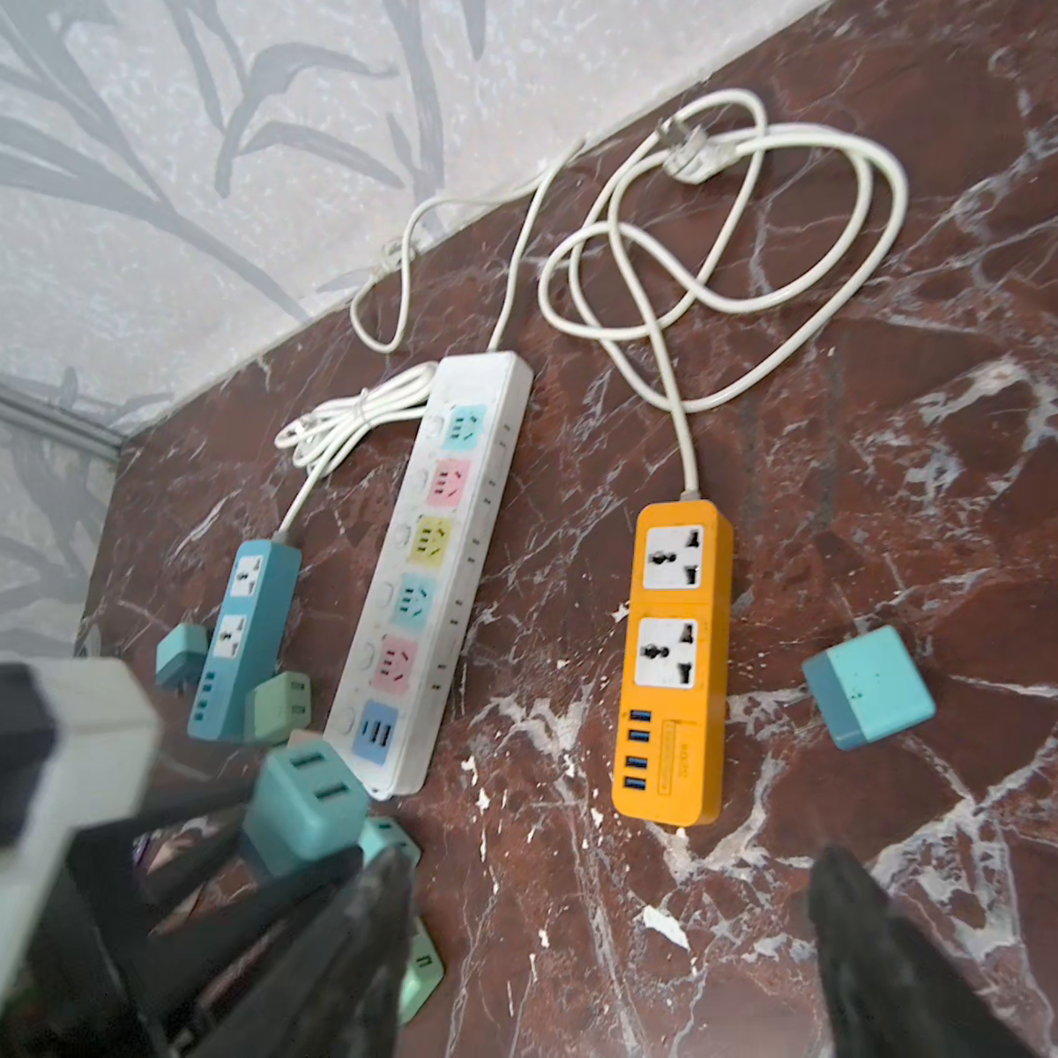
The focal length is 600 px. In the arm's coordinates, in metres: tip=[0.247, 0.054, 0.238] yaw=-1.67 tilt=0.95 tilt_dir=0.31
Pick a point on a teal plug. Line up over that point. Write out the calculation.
Teal plug: pixel (864, 677)
Going straight down, the gripper lands at: (834, 814)
Offset right in the image ≈ 0.025 m
Offset up in the image ≈ 0.055 m
Image right, in the arm's axes = (cos(yaw), sin(yaw)) = (cos(-1.67), sin(-1.67)) = (-0.099, -0.995)
Image up, in the arm's axes = (-sin(yaw), cos(yaw)) = (0.995, -0.099)
Move = offset right × image right + offset up × image up = 0.025 × (-0.099, -0.995) + 0.055 × (0.995, -0.099) = (0.052, -0.030) m
New position = tip + move = (0.247, 0.054) + (0.052, -0.030) = (0.299, 0.024) m
Distance to move = √(0.052² + (-0.030)²) = 0.060 m
Already lined up (within 0.02 m)? 0.060 ≥ 0.02, so no
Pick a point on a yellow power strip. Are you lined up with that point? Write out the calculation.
Yellow power strip: pixel (669, 747)
Going straight down, the gripper lands at: (834, 814)
Offset right in the image ≈ -0.071 m
Offset up in the image ≈ 0.029 m
Image right, in the arm's axes = (cos(yaw), sin(yaw)) = (cos(-1.67), sin(-1.67)) = (-0.099, -0.995)
Image up, in the arm's axes = (-sin(yaw), cos(yaw)) = (0.995, -0.099)
Move = offset right × image right + offset up × image up = -0.071 × (-0.099, -0.995) + 0.029 × (0.995, -0.099) = (0.036, 0.068) m
New position = tip + move = (0.247, 0.054) + (0.036, 0.068) = (0.283, 0.122) m
Distance to move = √(0.036² + 0.068²) = 0.077 m
Lined up (within 0.02 m)? 0.077 ≥ 0.02, so no
